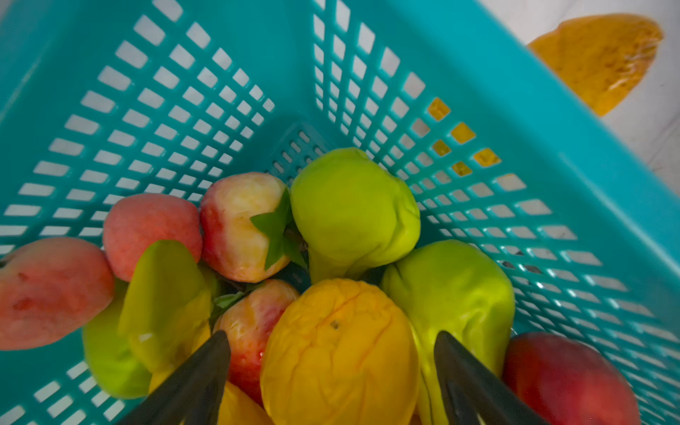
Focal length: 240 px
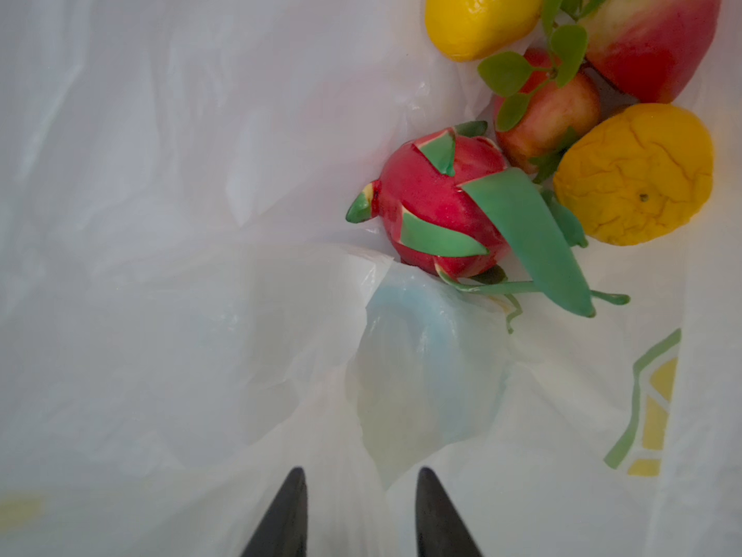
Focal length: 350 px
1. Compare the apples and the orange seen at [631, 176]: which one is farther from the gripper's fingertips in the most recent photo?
The apples.
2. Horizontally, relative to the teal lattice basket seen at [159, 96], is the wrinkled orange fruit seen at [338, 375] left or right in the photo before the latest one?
Right.
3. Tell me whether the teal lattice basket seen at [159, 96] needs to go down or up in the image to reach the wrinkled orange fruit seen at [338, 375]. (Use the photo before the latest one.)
Down.
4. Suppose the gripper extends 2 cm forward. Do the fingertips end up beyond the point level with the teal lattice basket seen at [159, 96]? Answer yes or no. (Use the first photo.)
No.
